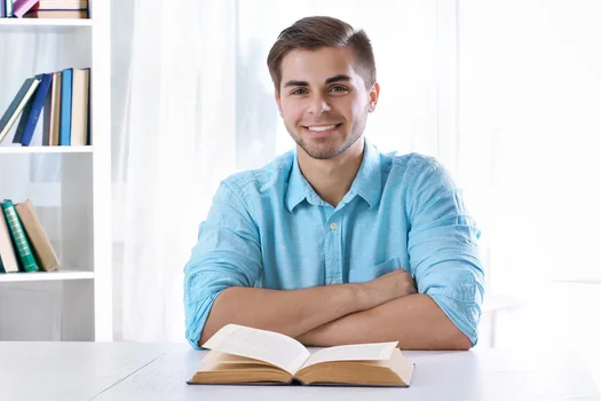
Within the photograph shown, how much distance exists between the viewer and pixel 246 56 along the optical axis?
3427mm

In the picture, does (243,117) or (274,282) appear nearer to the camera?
(274,282)

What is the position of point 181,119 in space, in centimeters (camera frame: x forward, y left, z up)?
(340, 41, 28)

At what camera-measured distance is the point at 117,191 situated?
3.41 metres

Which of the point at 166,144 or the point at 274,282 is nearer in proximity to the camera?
the point at 274,282

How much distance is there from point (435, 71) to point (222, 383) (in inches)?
85.4

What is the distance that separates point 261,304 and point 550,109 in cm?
182

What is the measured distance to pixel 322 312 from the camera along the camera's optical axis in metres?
1.91

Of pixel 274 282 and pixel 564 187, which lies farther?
pixel 564 187

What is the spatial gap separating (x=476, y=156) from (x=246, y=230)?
151 centimetres

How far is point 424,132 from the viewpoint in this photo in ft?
11.4

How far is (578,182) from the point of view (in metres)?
3.42

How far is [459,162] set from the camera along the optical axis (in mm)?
3486

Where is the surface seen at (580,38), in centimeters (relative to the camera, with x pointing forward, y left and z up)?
(339, -96, 55)

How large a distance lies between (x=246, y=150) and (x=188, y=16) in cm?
50

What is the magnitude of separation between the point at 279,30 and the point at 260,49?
0.10 metres

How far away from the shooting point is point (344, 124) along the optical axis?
2.18 meters

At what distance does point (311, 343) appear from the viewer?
193cm

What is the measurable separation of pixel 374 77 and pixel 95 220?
1161 millimetres

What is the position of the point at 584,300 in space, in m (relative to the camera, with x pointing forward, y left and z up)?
(3.35, -0.96, -0.34)

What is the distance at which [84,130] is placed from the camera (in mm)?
3131
